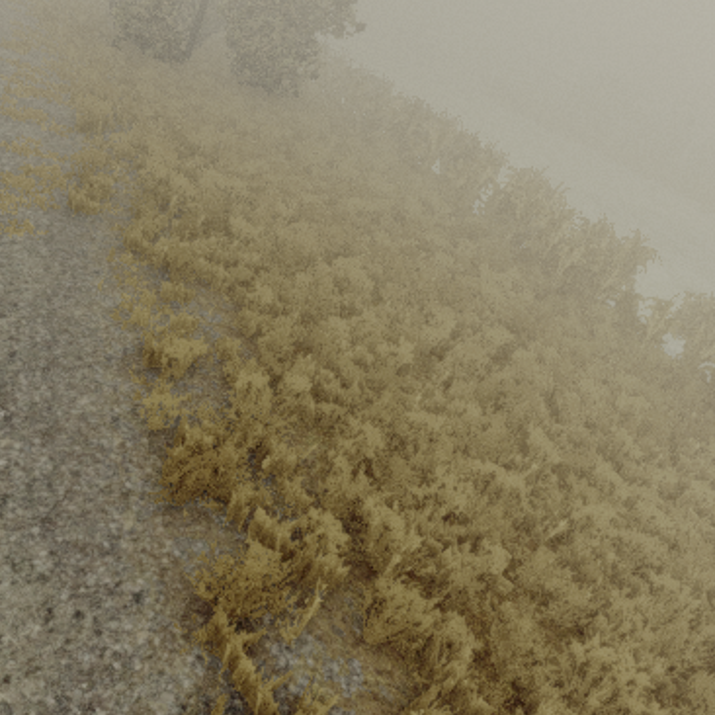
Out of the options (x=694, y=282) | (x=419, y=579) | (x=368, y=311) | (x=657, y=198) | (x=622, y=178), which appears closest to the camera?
(x=419, y=579)

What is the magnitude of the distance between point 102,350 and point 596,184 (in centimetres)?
3478

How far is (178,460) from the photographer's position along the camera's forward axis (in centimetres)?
583

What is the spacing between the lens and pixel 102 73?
16.0m

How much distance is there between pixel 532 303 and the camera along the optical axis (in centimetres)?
1341

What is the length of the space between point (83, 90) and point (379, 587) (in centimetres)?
1436

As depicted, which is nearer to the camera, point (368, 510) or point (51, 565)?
point (51, 565)

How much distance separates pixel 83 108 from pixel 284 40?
9.23m

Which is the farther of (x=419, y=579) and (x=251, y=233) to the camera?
(x=251, y=233)

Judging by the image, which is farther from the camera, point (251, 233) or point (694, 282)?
point (694, 282)

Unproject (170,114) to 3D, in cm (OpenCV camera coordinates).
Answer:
(-491, -641, 1537)

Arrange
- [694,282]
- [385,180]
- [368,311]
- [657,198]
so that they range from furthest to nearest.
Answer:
[657,198] → [694,282] → [385,180] → [368,311]

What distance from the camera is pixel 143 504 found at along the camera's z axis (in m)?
5.85

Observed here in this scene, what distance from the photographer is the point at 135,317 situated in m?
7.91

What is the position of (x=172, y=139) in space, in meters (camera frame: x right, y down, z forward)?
(-4.34, -5.14, 13.84)

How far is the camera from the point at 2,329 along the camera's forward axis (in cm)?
692

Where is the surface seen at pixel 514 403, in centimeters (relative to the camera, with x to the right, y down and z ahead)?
(228, 59, 952)

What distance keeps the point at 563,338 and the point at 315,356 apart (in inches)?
215

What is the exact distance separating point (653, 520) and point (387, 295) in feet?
16.9

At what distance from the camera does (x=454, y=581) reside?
655 centimetres

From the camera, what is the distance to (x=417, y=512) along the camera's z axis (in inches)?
274

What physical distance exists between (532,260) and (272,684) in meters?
13.1
